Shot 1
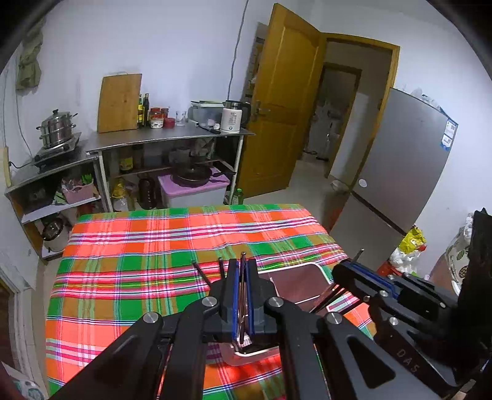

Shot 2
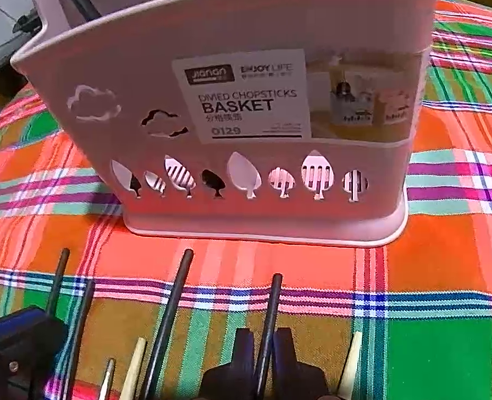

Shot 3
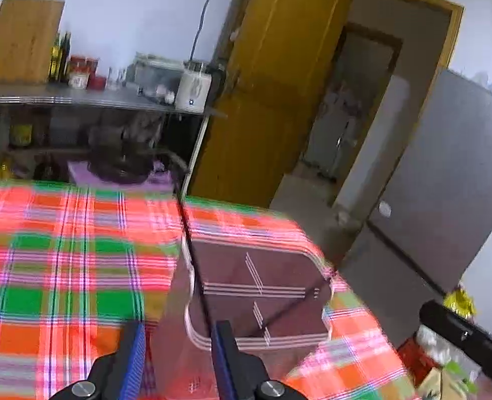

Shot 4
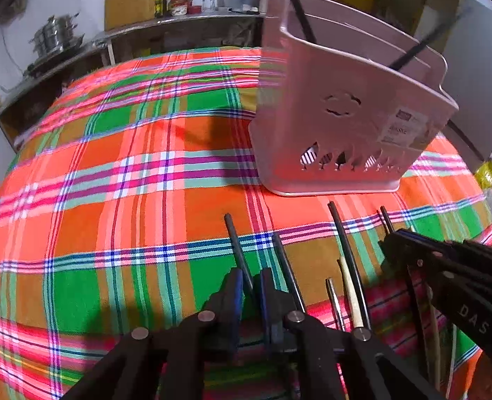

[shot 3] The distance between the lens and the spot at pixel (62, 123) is 133 centimetres.
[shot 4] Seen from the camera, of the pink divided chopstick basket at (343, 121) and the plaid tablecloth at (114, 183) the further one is the plaid tablecloth.
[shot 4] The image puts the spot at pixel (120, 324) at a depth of 10 centimetres.
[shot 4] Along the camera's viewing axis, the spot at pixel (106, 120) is 20 centimetres out.
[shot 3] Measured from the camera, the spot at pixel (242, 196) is 219 centimetres away.
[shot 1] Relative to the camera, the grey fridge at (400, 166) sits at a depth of 79 centimetres.
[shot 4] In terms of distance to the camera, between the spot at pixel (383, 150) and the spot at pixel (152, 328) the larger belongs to the spot at pixel (383, 150).
